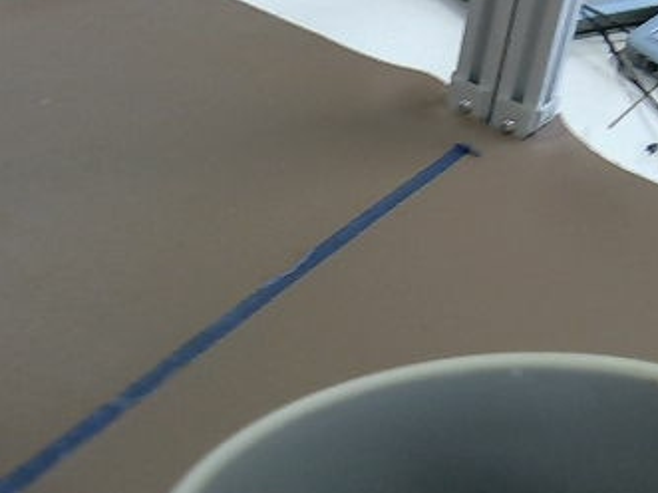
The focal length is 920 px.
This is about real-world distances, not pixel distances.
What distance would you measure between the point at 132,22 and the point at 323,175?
22.7 centimetres

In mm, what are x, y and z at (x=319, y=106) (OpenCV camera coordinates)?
(-6, -92, 610)

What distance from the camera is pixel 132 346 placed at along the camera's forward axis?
424mm

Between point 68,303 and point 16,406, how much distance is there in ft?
0.22

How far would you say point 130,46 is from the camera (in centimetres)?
65.3

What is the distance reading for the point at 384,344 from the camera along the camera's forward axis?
0.44 meters

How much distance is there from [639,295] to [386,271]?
0.14 metres

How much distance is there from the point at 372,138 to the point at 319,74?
0.09 metres

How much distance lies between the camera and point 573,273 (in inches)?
19.35

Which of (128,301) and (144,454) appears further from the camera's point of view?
(128,301)

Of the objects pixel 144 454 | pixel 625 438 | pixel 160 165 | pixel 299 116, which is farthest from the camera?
pixel 299 116

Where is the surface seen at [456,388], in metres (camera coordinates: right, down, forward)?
(0.021, 0.024, 0.150)

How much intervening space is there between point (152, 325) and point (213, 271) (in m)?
0.05

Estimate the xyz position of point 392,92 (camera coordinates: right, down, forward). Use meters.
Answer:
(0.044, -0.105, 0.631)

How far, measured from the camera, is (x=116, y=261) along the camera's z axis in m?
0.47

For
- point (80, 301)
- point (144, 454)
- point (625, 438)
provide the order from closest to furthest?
point (625, 438), point (144, 454), point (80, 301)

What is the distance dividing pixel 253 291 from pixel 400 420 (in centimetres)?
31.3

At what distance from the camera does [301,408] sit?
0.15 m

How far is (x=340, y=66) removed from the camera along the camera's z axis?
2.149 feet

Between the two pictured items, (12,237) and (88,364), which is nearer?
(88,364)

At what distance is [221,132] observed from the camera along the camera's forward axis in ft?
1.89

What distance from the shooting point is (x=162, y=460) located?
1.228ft

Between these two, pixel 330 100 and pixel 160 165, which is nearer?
pixel 160 165
